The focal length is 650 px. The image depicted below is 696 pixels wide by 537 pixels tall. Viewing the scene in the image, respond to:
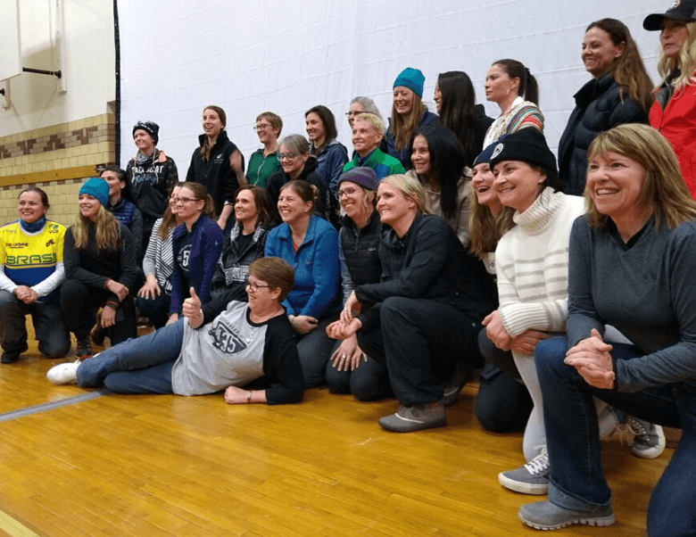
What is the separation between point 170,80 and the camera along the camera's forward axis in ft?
22.0

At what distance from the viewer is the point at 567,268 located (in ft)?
6.77

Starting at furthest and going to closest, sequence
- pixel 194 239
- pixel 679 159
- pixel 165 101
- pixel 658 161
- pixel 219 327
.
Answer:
pixel 165 101 → pixel 194 239 → pixel 219 327 → pixel 679 159 → pixel 658 161

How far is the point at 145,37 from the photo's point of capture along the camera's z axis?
687cm

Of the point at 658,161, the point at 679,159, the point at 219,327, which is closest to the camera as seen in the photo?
the point at 658,161

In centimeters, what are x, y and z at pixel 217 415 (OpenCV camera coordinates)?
(-59, 66, 292)

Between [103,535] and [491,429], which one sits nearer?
[103,535]

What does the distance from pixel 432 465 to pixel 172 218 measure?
280 cm

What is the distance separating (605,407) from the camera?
1964mm

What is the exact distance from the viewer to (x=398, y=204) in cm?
287

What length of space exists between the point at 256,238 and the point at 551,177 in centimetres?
203

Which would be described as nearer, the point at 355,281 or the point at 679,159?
the point at 679,159

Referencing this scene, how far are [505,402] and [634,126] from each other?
127 centimetres

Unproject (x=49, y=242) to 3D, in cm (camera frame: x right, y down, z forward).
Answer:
(-200, -18, 436)

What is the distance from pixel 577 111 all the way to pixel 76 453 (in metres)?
2.61

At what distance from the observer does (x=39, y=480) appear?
2223 mm

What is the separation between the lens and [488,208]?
8.62 ft

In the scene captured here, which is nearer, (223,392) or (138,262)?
(223,392)

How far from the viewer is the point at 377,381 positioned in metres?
3.11

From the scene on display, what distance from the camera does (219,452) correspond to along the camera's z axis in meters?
2.45

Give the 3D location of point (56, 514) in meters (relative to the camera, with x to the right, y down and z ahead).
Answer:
(-0.88, 0.74, 1.96)

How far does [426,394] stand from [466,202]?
96 cm

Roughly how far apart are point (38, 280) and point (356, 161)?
2290 millimetres
